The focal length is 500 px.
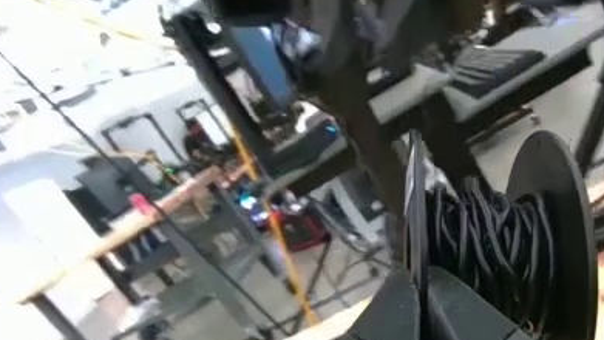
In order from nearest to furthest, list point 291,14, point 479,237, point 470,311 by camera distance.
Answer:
1. point 470,311
2. point 479,237
3. point 291,14

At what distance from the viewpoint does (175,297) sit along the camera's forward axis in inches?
137.01

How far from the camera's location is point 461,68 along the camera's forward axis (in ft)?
3.954

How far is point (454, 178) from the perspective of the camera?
106.0 cm

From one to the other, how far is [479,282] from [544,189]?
31 millimetres

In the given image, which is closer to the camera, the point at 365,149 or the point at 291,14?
the point at 291,14

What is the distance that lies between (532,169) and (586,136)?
531 mm

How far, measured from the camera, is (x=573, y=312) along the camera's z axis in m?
0.100

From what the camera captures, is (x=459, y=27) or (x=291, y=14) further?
(x=291, y=14)

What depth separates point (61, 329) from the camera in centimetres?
327.8

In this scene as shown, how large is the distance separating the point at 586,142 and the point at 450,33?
457 mm

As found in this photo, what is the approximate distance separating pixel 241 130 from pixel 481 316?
1.060m

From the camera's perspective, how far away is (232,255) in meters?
3.402

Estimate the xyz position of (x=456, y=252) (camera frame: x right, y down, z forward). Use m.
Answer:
(0.035, 0.019, 0.108)

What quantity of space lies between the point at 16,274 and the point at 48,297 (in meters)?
2.064

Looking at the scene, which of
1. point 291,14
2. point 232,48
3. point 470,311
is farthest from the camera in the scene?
point 232,48

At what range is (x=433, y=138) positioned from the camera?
102.9 centimetres

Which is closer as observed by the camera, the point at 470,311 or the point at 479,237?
the point at 470,311

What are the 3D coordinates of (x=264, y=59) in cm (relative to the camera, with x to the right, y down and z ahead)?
(-6.5, -20.8, 98.5)

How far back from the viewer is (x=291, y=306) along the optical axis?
3086mm

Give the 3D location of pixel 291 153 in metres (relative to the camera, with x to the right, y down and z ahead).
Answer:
(-0.019, -0.033, 1.091)

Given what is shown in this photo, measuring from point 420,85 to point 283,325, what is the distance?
7.237ft

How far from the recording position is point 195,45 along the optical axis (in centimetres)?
108.3
